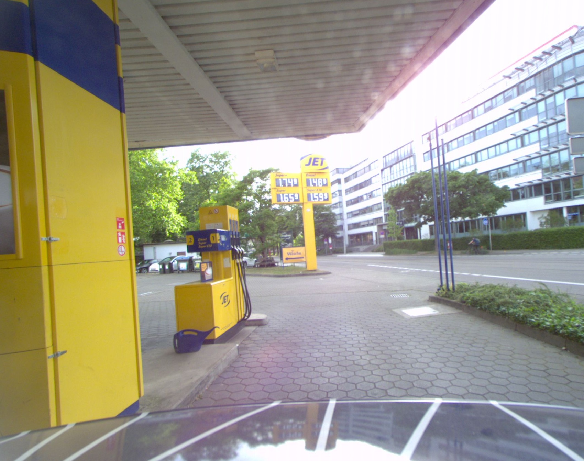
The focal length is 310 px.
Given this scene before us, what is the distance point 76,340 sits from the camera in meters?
2.37

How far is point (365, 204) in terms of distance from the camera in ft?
238

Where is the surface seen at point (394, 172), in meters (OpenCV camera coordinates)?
(20.41, -11.33, 59.52)

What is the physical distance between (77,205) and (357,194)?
76284 mm

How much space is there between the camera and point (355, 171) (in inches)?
3010

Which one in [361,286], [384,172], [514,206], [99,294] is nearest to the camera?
[99,294]

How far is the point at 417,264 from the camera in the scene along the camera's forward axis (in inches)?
874

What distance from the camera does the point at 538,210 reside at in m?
32.6

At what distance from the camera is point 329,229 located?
63.8 m

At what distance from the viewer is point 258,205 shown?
27.0m

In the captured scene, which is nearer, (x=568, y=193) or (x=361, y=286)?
(x=361, y=286)

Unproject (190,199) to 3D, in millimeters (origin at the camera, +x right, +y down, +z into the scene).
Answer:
(-17746, -5535, 60150)

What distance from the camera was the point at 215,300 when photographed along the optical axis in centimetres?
499

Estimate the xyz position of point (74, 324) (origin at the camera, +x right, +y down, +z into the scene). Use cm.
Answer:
(-147, 66, 238)

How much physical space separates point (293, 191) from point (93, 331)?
734 inches

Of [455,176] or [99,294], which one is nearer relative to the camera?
[99,294]

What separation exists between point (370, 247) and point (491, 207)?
34.2m

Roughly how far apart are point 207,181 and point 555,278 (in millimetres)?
57528

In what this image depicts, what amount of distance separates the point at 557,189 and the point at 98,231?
1906 inches

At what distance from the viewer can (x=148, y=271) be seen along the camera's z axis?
32033 mm

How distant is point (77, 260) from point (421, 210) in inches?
1344

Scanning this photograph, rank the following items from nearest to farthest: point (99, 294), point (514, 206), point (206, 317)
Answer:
point (99, 294), point (206, 317), point (514, 206)
